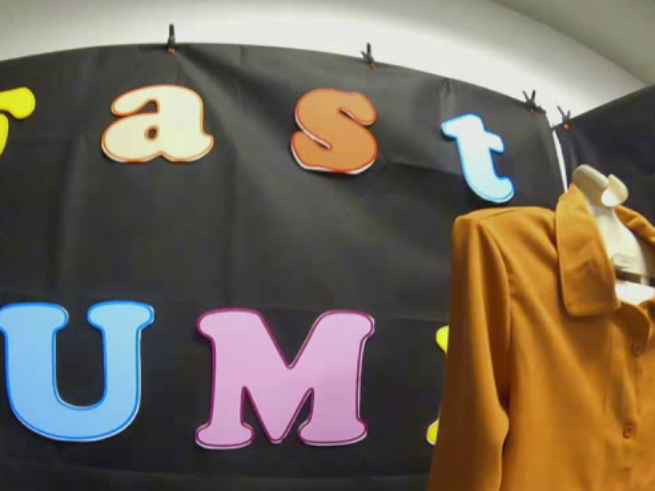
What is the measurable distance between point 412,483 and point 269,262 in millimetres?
616

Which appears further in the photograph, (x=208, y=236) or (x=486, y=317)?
(x=208, y=236)

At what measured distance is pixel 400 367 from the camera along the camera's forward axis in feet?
2.813

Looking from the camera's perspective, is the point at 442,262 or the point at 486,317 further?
the point at 442,262

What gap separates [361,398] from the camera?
821mm

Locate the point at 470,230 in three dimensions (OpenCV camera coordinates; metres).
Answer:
(0.142, -0.023, 0.419)

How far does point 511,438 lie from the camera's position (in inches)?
13.21

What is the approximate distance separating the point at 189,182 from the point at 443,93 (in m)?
0.772

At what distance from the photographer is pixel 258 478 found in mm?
727

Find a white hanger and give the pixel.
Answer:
(607, 221)

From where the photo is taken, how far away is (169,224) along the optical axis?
84.1 centimetres

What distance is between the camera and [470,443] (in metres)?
0.341

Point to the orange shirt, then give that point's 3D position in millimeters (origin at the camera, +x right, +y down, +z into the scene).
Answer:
[569,411], at (250, 158, 353)

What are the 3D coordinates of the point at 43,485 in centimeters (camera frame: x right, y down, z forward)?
(-55.9, 53.9, 60.7)

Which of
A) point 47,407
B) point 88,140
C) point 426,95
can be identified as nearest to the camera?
point 47,407

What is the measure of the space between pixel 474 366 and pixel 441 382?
1.824 feet

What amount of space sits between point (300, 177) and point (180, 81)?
400 millimetres

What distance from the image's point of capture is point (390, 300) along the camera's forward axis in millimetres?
897

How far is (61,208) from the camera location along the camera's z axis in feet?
2.578
